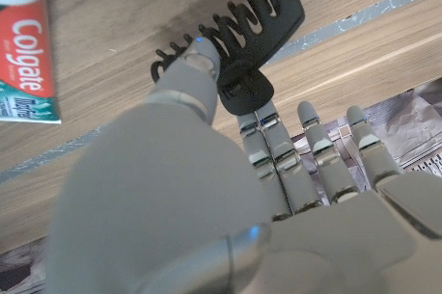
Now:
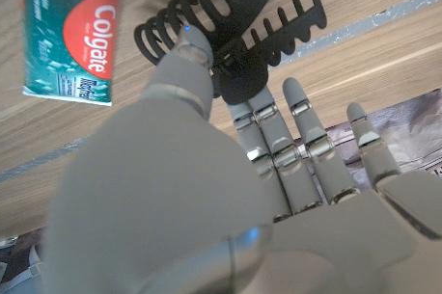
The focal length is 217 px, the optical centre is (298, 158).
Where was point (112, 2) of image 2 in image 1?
[33, 16]
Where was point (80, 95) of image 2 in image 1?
[19, 115]
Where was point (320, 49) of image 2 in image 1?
[289, 55]
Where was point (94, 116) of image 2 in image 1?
[42, 135]
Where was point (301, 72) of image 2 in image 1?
[272, 79]
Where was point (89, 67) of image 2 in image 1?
[21, 86]
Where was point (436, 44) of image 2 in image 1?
[406, 47]
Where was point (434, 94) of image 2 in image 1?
[409, 94]
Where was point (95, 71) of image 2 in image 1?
[29, 90]
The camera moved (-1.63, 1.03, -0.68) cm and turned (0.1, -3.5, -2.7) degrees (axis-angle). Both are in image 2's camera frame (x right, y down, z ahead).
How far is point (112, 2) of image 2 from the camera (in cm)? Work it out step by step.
In image 1: (33, 16)
Lens distortion: small, but non-square pixels can throw off triangulation
Depth ≈ 12.3 cm
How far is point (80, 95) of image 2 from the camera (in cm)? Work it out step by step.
In image 1: (19, 115)
Lens distortion: small, but non-square pixels can throw off triangulation
Depth ≈ 19.9 cm
